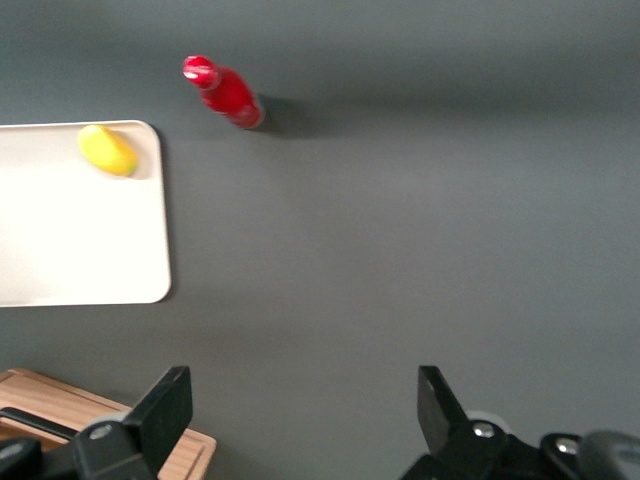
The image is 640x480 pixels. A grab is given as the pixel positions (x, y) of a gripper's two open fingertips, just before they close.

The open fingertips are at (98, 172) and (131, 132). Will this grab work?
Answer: Yes

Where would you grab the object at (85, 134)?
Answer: [[92, 171], [133, 131]]

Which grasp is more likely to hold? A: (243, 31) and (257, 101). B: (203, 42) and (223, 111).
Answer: B

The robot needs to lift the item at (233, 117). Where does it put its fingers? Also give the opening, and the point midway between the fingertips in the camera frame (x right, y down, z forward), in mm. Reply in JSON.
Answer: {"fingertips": [[199, 103], [231, 67]], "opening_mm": 50, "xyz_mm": [-113, -161, 397]}

